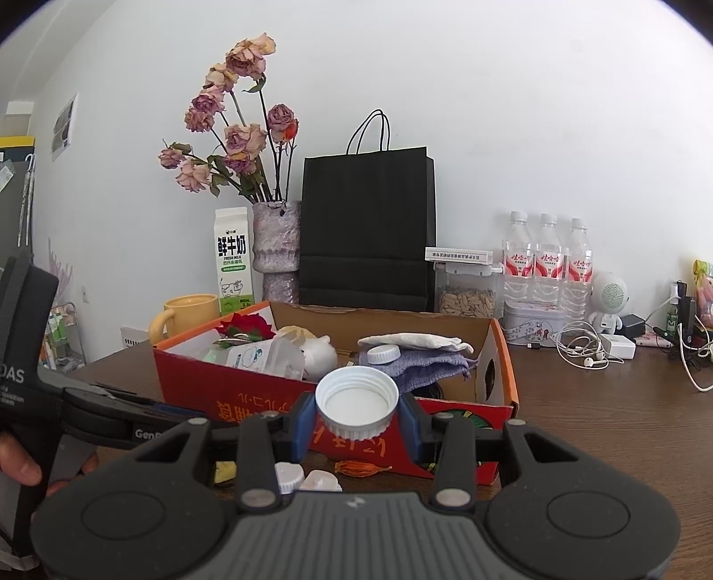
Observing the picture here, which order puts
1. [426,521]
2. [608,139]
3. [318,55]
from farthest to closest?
[318,55] → [608,139] → [426,521]

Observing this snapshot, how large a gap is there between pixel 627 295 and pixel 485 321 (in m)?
0.37

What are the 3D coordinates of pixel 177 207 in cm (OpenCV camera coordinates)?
(-55.6, -35.5, 87.0)

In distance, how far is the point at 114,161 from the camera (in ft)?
3.12

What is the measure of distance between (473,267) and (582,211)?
11.57 inches

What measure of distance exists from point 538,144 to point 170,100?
109.4cm

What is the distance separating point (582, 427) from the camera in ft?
0.88

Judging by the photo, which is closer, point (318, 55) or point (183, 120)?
point (318, 55)

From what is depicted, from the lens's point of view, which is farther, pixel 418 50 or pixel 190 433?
pixel 418 50

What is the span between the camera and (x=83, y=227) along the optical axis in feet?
3.69

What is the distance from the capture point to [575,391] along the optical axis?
33.8 centimetres

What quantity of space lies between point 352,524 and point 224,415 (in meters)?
0.26

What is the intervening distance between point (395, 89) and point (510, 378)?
25.80 inches

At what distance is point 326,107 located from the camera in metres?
0.65

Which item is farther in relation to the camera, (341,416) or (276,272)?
(276,272)

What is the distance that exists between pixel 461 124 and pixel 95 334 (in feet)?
5.65

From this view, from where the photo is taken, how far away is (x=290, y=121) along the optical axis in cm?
50.9

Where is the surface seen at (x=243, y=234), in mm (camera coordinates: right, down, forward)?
(-231, -179, 632)

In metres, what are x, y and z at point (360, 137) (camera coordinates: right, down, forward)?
(0.006, -0.399, 0.638)

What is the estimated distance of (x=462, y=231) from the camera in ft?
2.05

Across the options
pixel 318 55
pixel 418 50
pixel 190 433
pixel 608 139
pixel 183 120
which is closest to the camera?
pixel 190 433

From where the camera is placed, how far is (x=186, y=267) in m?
0.91

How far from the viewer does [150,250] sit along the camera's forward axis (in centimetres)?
95.6
